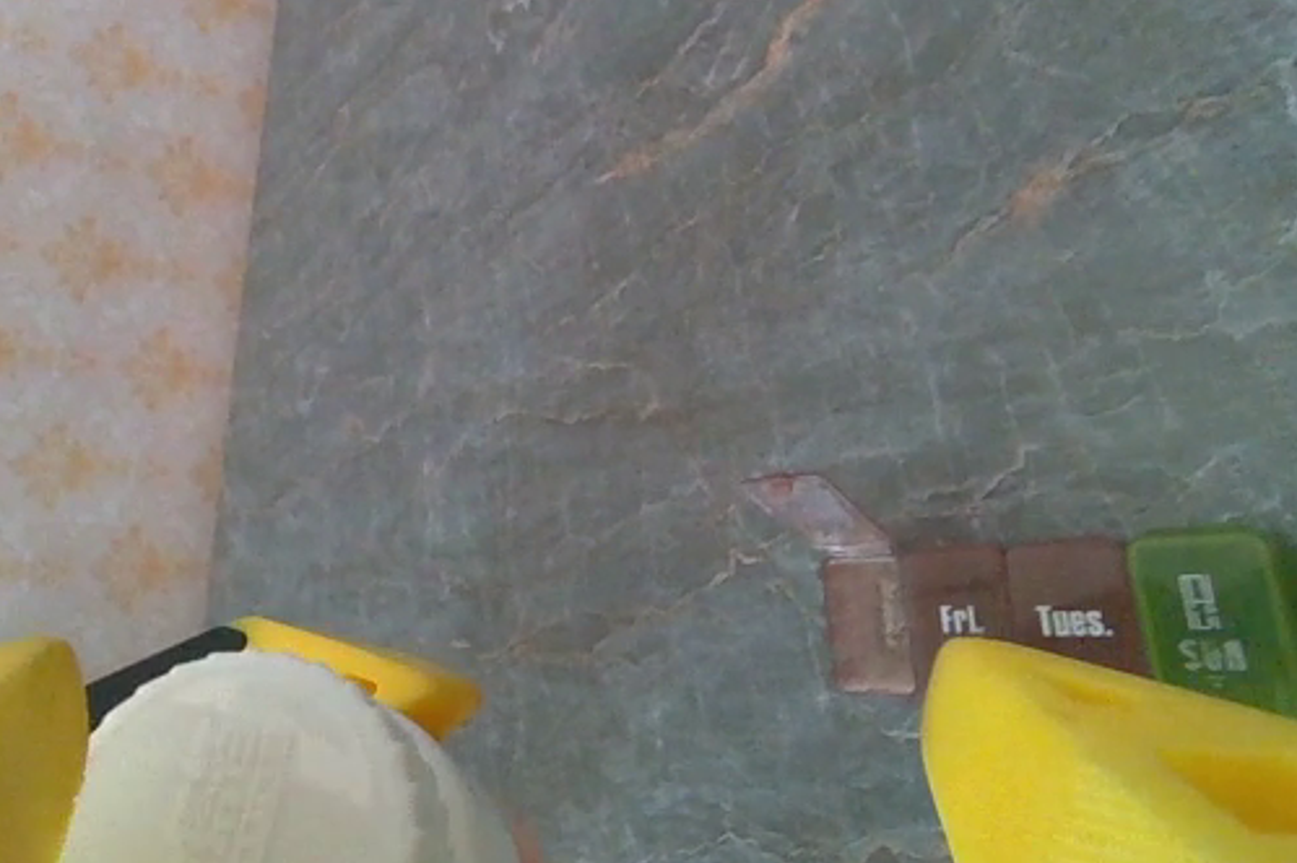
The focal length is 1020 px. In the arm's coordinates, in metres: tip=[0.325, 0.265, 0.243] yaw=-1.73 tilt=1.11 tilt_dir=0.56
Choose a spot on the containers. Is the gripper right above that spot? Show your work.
Containers: at (1064, 609)
Where the gripper would land: (1275, 635)
Offset right in the image ≈ -0.042 m
Offset up in the image ≈ 0.004 m
Image right, in the arm's axes = (cos(yaw), sin(yaw)) = (cos(-1.73), sin(-1.73)) = (-0.159, -0.987)
Image up, in the arm's axes = (-sin(yaw), cos(yaw)) = (0.987, -0.159)
Move = offset right × image right + offset up × image up = -0.042 × (-0.159, -0.987) + 0.004 × (0.987, -0.159) = (0.011, 0.041) m
Goal = tip + move = (0.325, 0.265) + (0.011, 0.041) = (0.336, 0.306) m
Distance to move = √(0.011² + 0.041²) = 0.042 m
Lined up (within 0.02 m)? 0.042 ≥ 0.02, so no
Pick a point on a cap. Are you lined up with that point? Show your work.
Cap: at (269, 809)
Where the gripper would land: (1275, 635)
Offset right in the image ≈ -0.023 m
Offset up in the image ≈ -0.013 m
Image right, in the arm's axes = (cos(yaw), sin(yaw)) = (cos(-1.73), sin(-1.73)) = (-0.159, -0.987)
Image up, in the arm's axes = (-sin(yaw), cos(yaw)) = (0.987, -0.159)
Move = offset right × image right + offset up × image up = -0.023 × (-0.159, -0.987) + (-0.013) × (0.987, -0.159) = (-0.009, 0.025) m
Goal = tip + move = (0.325, 0.265) + (-0.009, 0.025) = (0.316, 0.290) m
Distance to move = √((-0.009)² + 0.025²) = 0.027 m
Lined up (within 0.02 m)? 0.027 ≥ 0.02, so no
